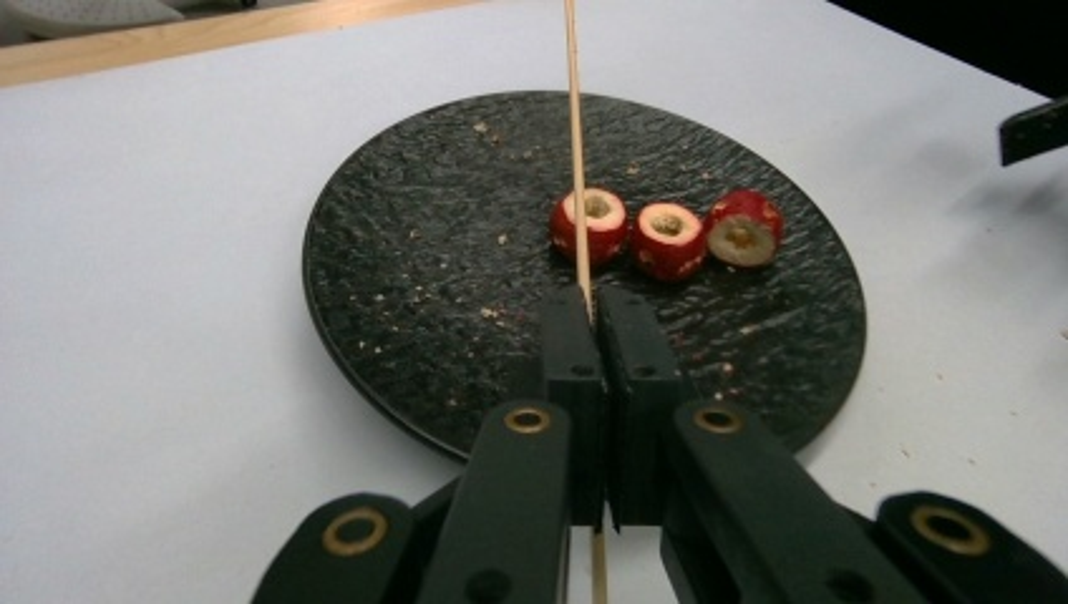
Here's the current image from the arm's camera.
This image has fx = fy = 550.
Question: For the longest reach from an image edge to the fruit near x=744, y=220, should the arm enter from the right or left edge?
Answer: Left.

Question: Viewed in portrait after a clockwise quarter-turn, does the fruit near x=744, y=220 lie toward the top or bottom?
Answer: Bottom.

